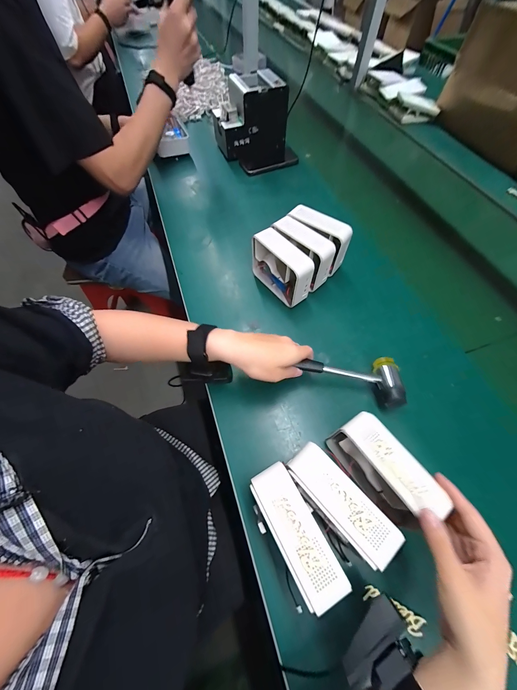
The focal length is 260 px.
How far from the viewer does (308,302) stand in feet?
1.65

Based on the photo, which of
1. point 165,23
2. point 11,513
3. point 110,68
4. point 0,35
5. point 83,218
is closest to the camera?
point 11,513

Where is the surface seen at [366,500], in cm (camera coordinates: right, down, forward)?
(11.0, 15.9, 26.1)

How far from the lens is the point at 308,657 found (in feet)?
0.85

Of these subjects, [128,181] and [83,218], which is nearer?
[128,181]

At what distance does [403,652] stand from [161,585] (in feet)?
0.70

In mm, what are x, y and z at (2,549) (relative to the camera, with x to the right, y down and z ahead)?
(-125, 100, 125)

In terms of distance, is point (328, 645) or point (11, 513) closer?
point (11, 513)

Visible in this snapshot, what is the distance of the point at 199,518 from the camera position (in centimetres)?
44.4

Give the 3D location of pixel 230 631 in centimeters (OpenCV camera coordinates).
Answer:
(-9.3, 94.0, 83.7)

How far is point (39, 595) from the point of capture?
0.437 ft

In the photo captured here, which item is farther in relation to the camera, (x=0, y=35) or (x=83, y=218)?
(x=83, y=218)

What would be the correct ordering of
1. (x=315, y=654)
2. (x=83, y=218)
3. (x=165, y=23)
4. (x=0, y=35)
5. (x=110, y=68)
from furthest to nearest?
(x=110, y=68)
(x=83, y=218)
(x=165, y=23)
(x=0, y=35)
(x=315, y=654)

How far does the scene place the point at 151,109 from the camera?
0.57 metres

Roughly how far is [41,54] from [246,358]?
0.66m

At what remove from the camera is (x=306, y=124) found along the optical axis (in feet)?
2.73

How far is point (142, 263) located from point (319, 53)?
1323 millimetres

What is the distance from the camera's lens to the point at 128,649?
0.611 ft

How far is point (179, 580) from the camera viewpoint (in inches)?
8.81

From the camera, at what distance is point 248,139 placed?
721mm

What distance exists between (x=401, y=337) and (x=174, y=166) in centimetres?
77.1

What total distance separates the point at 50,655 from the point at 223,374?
27.6cm

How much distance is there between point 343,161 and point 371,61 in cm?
49.1
